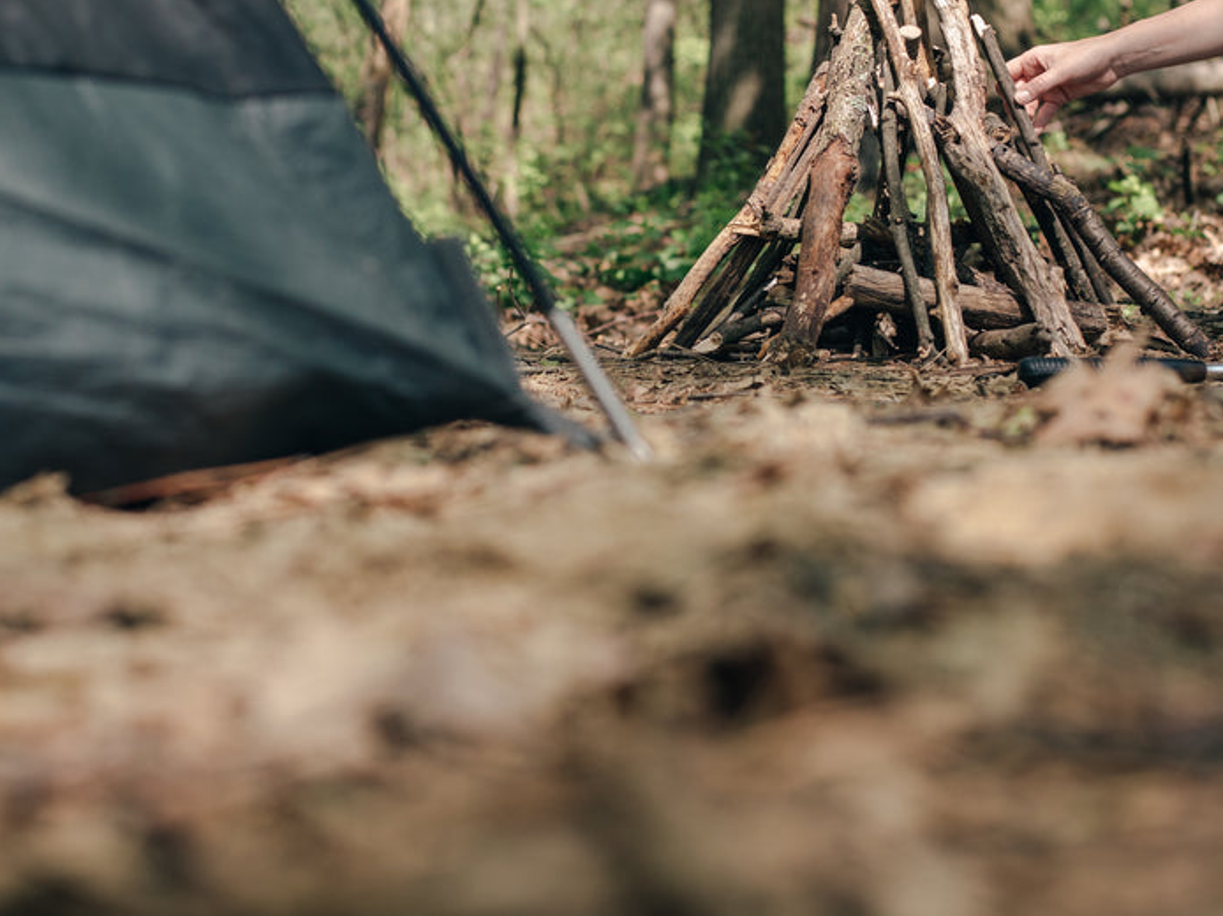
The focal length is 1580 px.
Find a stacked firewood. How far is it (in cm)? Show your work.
Location: (896, 252)
Endpoints: (753, 189), (1197, 326)
Size in pixels = sqrt((1197 - 753)^2 + (326 - 189)^2) = 465 px
Real size: about 56.2 cm
Distance from the camera = focal length * real size / size in pixels = 1580 * 56.2 / 465 = 191.0 cm
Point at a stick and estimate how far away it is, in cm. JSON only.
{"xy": [920, 141], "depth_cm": 187.0}
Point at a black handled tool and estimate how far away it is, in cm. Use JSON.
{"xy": [1200, 369], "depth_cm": 147.5}
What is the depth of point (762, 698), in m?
0.839
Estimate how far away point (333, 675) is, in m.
0.867
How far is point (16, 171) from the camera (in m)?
1.112
